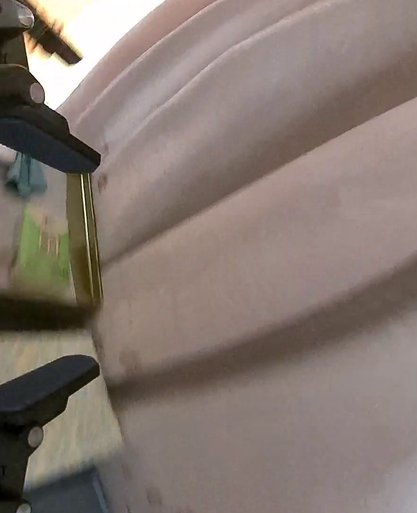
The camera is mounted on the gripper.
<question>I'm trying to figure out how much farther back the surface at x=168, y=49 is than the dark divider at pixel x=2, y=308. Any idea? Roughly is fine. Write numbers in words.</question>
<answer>five centimetres</answer>
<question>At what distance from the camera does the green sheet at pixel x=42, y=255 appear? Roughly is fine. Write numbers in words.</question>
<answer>twenty centimetres</answer>
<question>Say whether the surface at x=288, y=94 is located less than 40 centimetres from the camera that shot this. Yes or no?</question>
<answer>yes</answer>
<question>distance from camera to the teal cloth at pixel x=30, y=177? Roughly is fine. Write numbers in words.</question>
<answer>twenty-three centimetres</answer>
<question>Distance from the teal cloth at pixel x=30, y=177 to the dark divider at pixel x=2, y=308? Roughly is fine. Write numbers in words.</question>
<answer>thirteen centimetres</answer>
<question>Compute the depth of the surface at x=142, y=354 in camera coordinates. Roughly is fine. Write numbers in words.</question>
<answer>eighteen centimetres</answer>
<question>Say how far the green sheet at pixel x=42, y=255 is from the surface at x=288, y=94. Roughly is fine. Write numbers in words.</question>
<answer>twenty-one centimetres</answer>
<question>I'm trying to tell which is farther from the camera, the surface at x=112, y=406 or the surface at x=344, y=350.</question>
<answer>the surface at x=112, y=406</answer>
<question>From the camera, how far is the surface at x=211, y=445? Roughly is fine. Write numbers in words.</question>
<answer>fifteen centimetres</answer>
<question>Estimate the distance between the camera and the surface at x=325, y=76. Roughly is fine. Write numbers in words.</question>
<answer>fifteen centimetres</answer>
